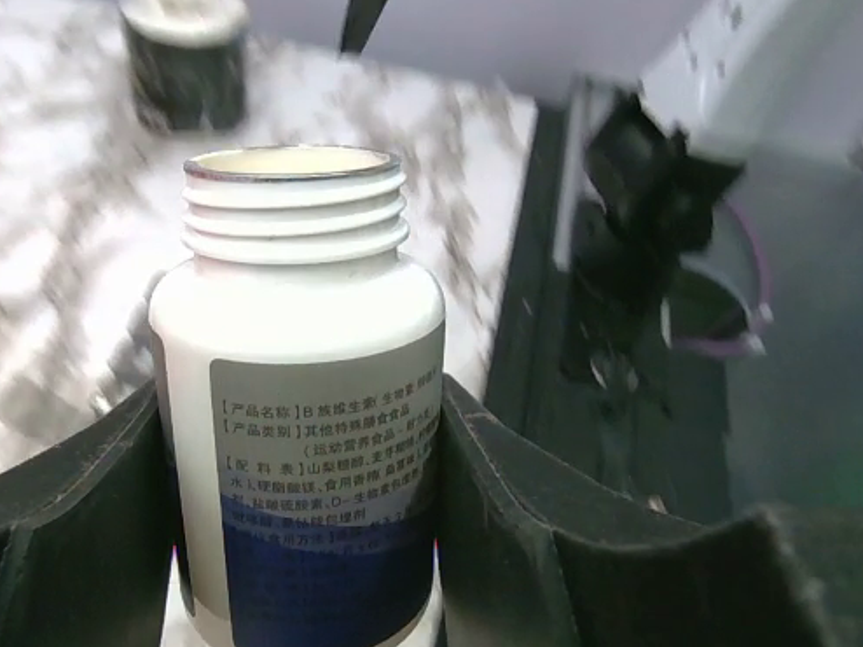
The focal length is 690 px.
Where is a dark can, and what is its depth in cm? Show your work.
Location: (182, 44)
Edges: (128, 48), (245, 48)
Size in pixels = 245 - 128 = 117 px
Physical size ≈ 9.5 cm
Distance = focal length * physical size / size in pixels = 690 * 9.5 / 117 = 56.0 cm
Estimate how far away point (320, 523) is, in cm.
10.1
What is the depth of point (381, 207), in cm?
9.8
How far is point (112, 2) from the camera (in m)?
0.813
